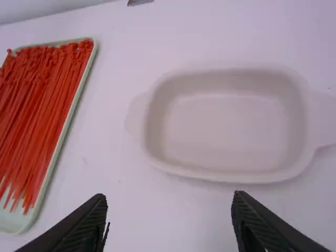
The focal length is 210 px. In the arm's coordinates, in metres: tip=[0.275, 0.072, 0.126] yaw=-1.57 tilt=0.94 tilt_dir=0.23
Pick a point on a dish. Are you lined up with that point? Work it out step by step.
Dish: pixel (225, 126)
Going straight down, the gripper lands at: (213, 217)
Error right in the picture: about 0.027 m
Error up in the picture: about 0.111 m
Picture right, in the arm's axes = (cos(yaw), sin(yaw)) = (cos(-1.57), sin(-1.57)) = (0.001, -1.000)
Picture up, in the arm's axes = (-sin(yaw), cos(yaw)) = (1.000, 0.001)
Move = error right * picture right + error up * picture up = 0.027 * (0.001, -1.000) + 0.111 * (1.000, 0.001) = (0.111, -0.027) m
Target = tip + move = (0.275, 0.072) + (0.111, -0.027) = (0.386, 0.045) m
Distance to move = sqrt(0.111^2 + (-0.027)^2) = 0.114 m
Lined up (within 0.02 m)? 0.114 >= 0.02, so no
